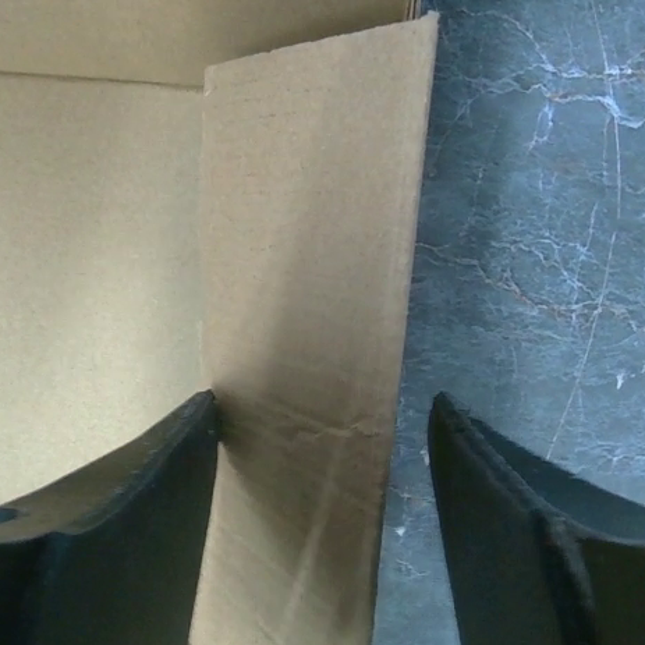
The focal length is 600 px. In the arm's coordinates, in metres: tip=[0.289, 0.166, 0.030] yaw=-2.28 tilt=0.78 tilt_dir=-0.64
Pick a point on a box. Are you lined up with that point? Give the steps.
Box: pixel (78, 205)
Going straight down, the gripper lands at: (322, 403)
Gap right in the image ≈ -0.071 m
Gap up in the image ≈ 0.051 m
Image right, in the arm's axes = (cos(yaw), sin(yaw)) = (cos(-2.28), sin(-2.28)) = (-0.651, -0.759)
Image up, in the arm's axes = (-sin(yaw), cos(yaw)) = (0.759, -0.651)
Move = gap right × image right + gap up × image up = -0.071 × (-0.651, -0.759) + 0.051 × (0.759, -0.651) = (0.085, 0.021) m
Goal = tip + move = (0.289, 0.166) + (0.085, 0.021) = (0.374, 0.187) m
Length of the move = √(0.085² + 0.021²) = 0.088 m
Lined up (within 0.02 m)? 0.088 ≥ 0.02, so no
